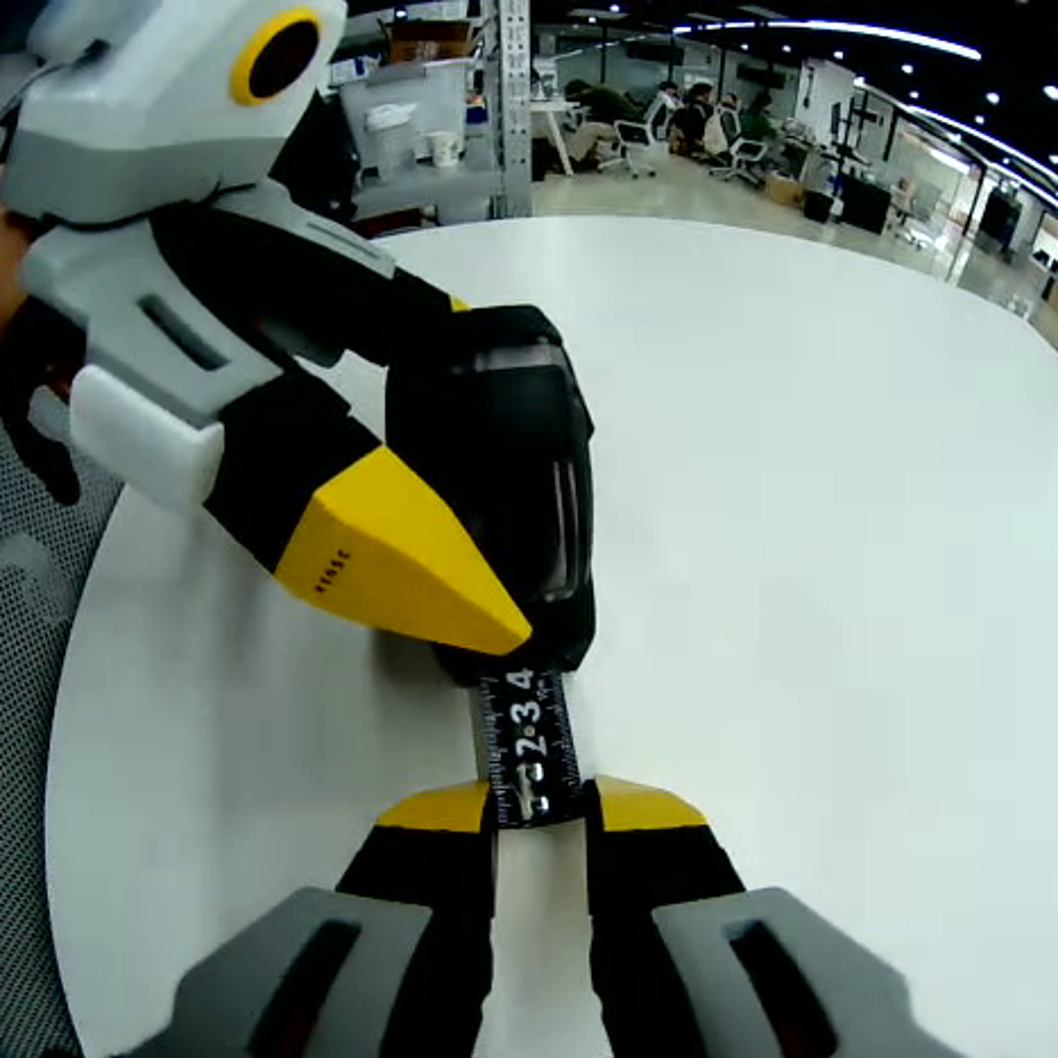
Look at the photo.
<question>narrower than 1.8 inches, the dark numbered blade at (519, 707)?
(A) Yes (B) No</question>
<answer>A</answer>
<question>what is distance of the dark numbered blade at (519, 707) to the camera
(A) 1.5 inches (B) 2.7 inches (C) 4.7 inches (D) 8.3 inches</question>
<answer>C</answer>
